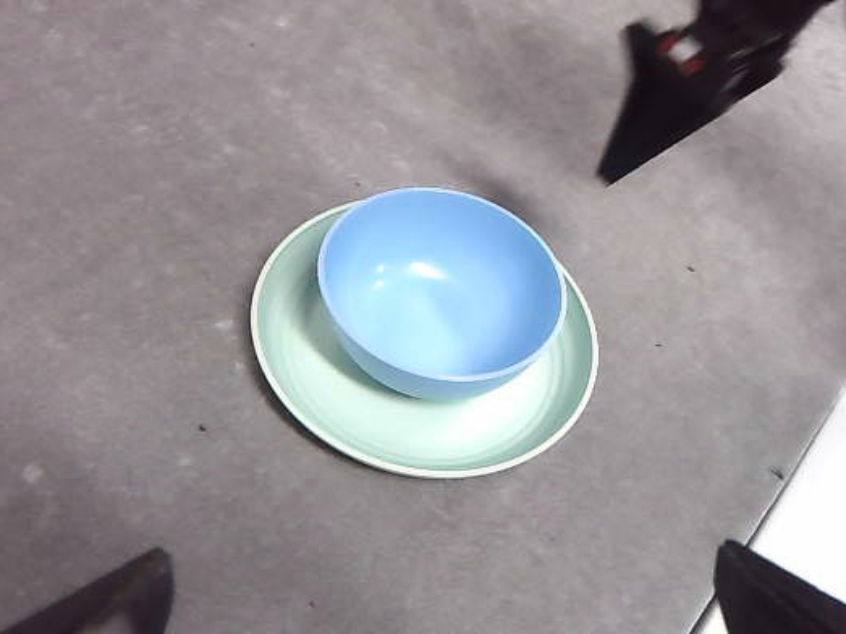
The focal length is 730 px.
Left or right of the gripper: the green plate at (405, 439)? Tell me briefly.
Left!
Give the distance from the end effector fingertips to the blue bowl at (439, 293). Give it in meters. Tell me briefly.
Something like 0.346 m.
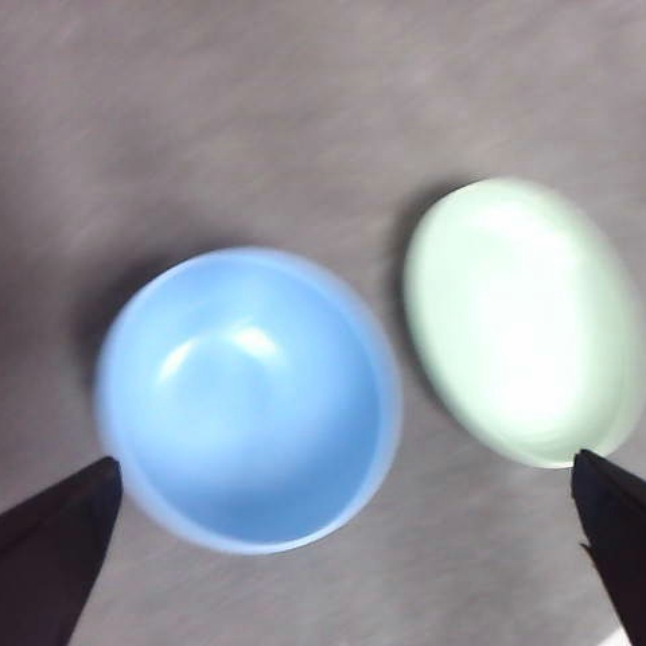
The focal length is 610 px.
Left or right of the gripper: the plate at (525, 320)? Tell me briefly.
Right!
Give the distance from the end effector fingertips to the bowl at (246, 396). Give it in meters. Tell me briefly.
Something like 0.209 m.
